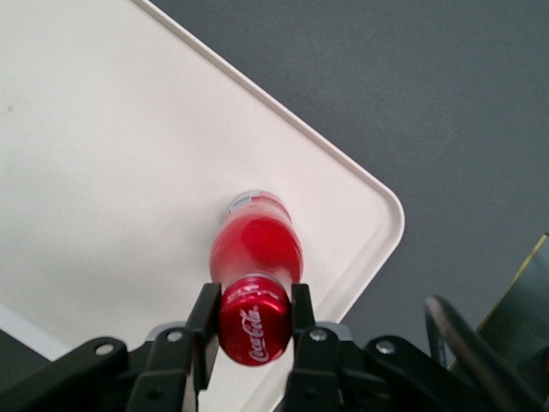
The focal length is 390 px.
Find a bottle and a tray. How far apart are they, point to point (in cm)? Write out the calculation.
Bottle: at (255, 252), depth ≈ 17.8 cm
Tray: at (106, 136), depth ≈ 29.1 cm
Gap in the image plane ≈ 13.4 cm
Depth gap = 29.1 - 17.8 = 11.3 cm
Distance = √(gap in the image plane² + depth gap²) = √(13.4² + 11.3²) = 17.5 cm
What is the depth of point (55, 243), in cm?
29.0
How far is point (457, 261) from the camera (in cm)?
33.5
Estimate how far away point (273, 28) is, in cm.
30.4
